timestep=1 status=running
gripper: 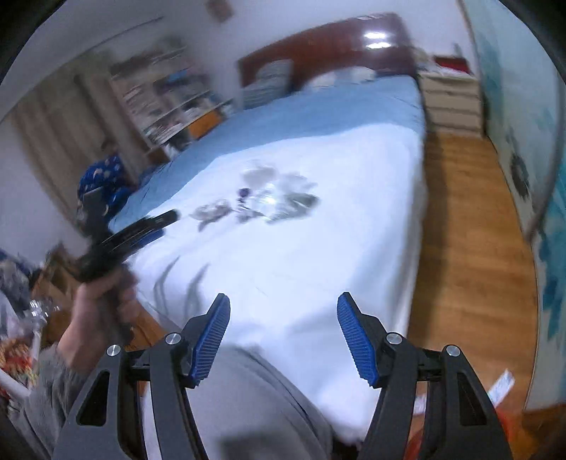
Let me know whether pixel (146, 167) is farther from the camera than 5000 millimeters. No.
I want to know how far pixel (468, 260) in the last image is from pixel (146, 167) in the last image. 3029 millimeters.
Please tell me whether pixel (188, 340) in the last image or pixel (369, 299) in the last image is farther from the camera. Pixel (369, 299) in the last image.
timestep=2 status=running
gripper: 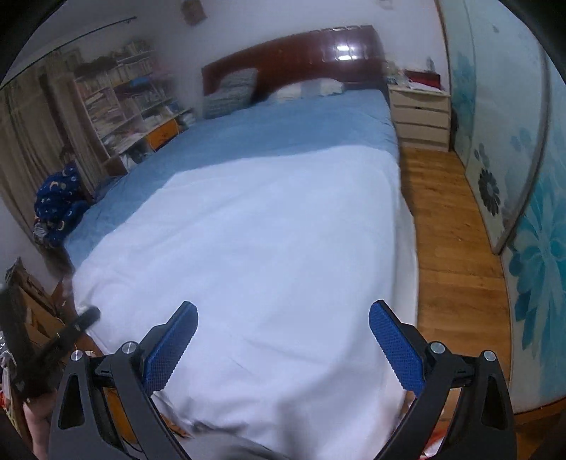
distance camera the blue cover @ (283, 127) 935 millimeters.
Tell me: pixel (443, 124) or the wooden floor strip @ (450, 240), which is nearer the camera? The wooden floor strip @ (450, 240).
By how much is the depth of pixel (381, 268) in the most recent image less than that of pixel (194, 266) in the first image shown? 82 millimeters.
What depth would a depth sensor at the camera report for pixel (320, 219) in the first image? 352 millimeters.
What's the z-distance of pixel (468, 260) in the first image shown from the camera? 661 millimeters.
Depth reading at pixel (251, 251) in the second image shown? 381 millimeters.
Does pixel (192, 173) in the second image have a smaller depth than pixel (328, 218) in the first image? No.
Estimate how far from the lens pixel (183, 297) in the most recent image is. 345 millimeters.
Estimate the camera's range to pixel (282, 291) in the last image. 305 millimeters.
